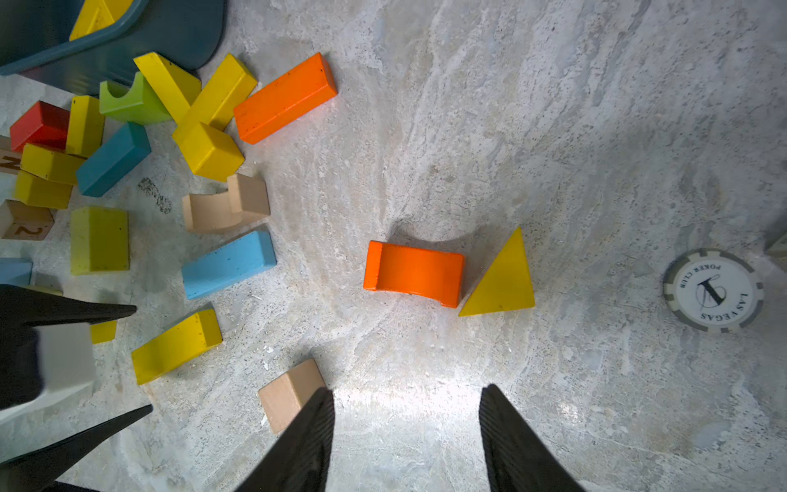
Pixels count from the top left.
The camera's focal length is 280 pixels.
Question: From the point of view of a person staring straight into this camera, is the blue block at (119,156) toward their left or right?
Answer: Right

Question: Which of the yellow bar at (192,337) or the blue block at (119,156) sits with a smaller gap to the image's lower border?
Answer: The yellow bar

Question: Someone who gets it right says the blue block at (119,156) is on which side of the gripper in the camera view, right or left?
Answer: Left

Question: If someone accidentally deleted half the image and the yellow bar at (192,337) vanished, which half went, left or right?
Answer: Left

